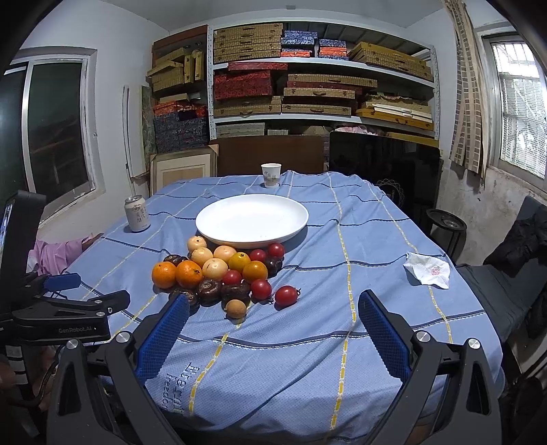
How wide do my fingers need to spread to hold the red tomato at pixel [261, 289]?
2.9cm
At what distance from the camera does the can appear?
46.2cm
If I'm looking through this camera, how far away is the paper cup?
72.7cm
